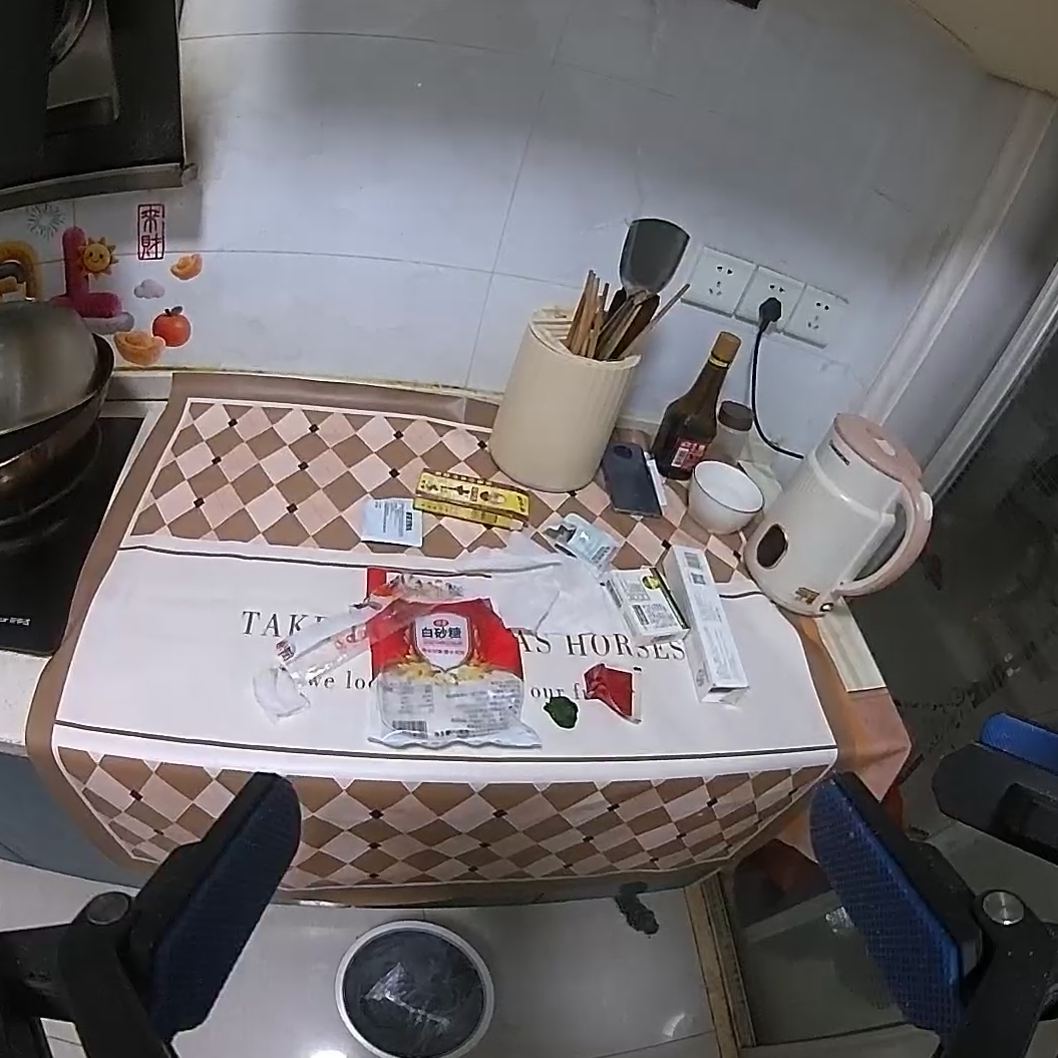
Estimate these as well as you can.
[request] From the viewpoint of someone looking out from the camera, is the brown sauce bottle at 692,417 on their left or right?
[reply] right
[request] If this photo were mirrored left to right, would the brown sauce bottle at 692,417 end up on the right half?
[reply] no
[request] If this picture were rotated 90 degrees clockwise, which of the dark phone or the wall sockets would be further left?
[reply] the dark phone
